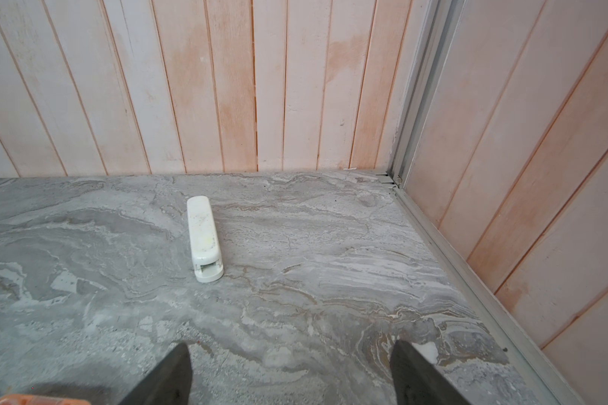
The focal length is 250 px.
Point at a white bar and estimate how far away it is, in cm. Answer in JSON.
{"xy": [203, 240], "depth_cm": 27.3}
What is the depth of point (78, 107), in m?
0.419
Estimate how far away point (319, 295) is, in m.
0.272
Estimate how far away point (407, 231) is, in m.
0.361
